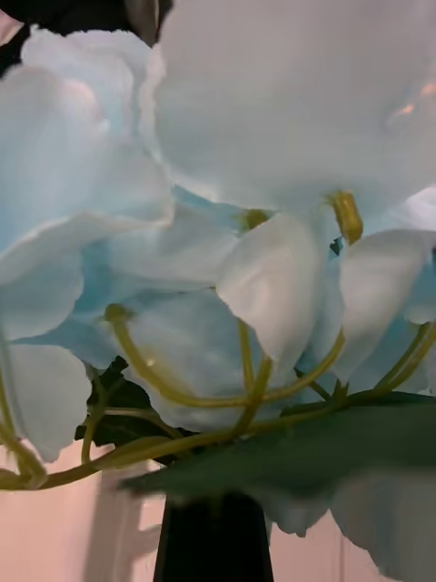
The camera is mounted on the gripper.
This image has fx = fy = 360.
> Estimate the camera's range to the spot at (x=337, y=535). Answer in millimeters.
Roughly 187 millimeters.
> The spot at (x=85, y=507) is how far from the camera? Answer in millimeters.
Roughly 257 millimeters.
> What's the distance to the spot at (x=14, y=547) from the camera position? Answer in millimeters.
Roughly 268 millimeters.
> How far off is the spot at (x=288, y=557) from whoever took this picture? Answer in millimeters.
Roughly 191 millimeters.
